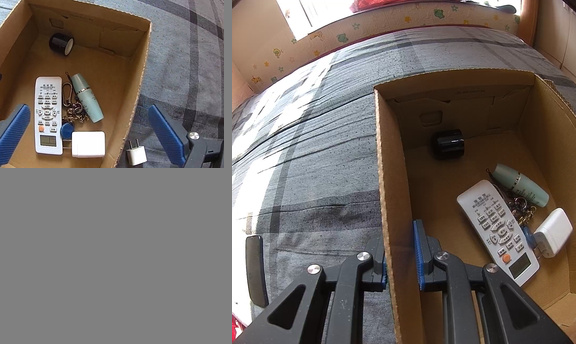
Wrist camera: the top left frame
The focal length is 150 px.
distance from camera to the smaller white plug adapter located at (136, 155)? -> 199 mm from the camera.
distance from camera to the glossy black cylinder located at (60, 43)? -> 267 mm from the camera.
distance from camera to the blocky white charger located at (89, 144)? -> 198 mm from the camera.
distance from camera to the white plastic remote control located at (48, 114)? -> 223 mm from the camera.
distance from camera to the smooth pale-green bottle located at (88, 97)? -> 233 mm from the camera.
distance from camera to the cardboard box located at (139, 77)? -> 171 mm from the camera.
